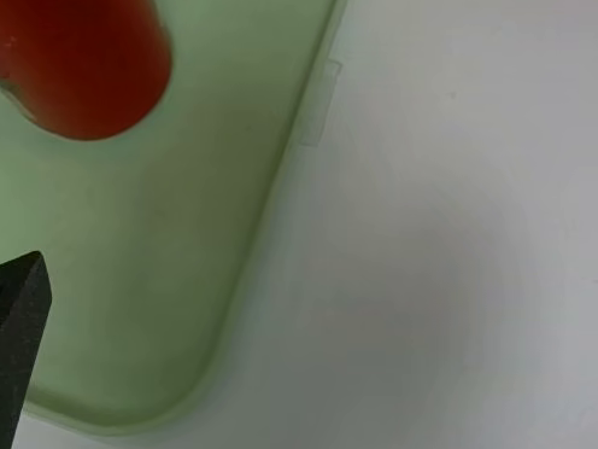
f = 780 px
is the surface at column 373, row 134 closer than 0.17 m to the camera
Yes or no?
no

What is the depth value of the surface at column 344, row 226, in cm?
25.2 cm

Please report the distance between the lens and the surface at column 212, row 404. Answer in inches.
9.4 in

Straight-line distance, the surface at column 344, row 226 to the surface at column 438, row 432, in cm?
7.1 cm

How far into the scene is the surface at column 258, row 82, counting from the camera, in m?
0.265 m

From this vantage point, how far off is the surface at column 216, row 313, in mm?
246 mm

